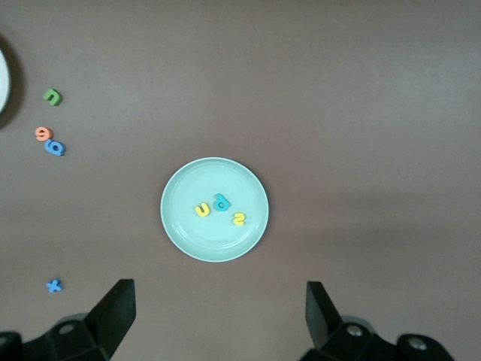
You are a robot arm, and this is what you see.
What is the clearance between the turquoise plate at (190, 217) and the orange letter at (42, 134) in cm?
23

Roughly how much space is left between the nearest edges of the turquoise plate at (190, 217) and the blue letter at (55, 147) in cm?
20

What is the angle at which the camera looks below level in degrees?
81

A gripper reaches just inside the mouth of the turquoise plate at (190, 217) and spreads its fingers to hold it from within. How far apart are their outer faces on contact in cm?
19

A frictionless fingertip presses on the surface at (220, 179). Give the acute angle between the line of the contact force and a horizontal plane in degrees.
87

